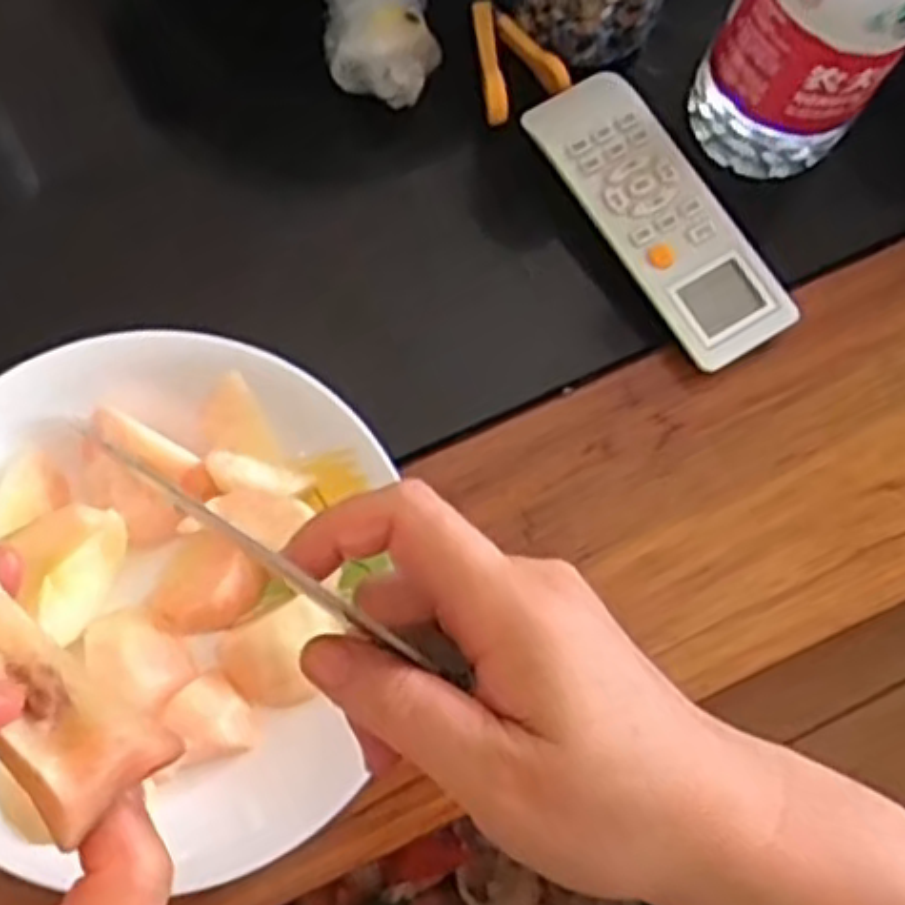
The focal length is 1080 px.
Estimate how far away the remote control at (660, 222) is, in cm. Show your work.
Opposite edges: (567, 89), (756, 348)
True size across the view ≈ 13.3 cm
Apparent size = √((756 − 567)² + (348 − 89)²) = 321 px
Depth = focal length × true size / apparent size = 1080 × 13.3 / 321 = 44.7 cm
